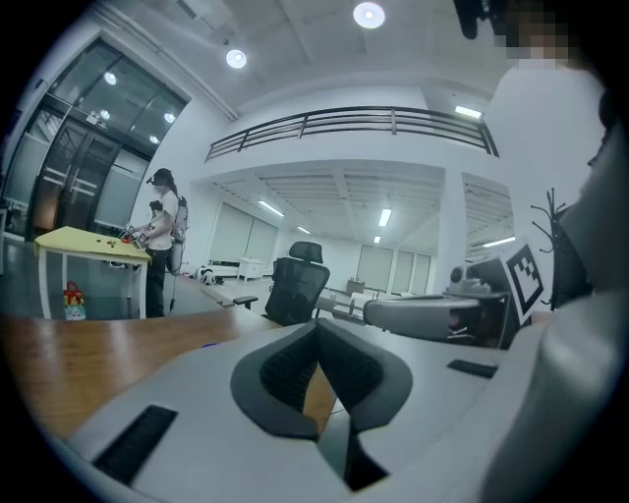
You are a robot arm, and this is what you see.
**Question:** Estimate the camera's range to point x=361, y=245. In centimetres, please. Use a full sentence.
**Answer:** The camera is separated from point x=361, y=245 by 584 centimetres.

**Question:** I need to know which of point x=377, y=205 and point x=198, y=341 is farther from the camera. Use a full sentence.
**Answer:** Of the two, point x=377, y=205 and point x=198, y=341, the farther is point x=377, y=205.

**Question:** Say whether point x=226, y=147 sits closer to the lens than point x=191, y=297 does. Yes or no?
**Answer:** No

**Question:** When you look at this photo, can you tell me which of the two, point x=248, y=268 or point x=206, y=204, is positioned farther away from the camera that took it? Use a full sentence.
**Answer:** Between point x=206, y=204 and point x=248, y=268, the one that lies farther from the camera is point x=248, y=268.

